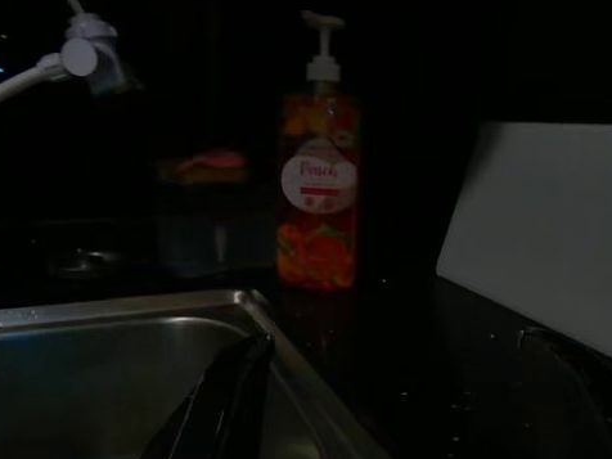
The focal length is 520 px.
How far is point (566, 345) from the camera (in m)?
0.096
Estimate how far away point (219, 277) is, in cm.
61.4
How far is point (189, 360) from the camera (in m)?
0.563
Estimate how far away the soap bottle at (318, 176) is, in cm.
52.0
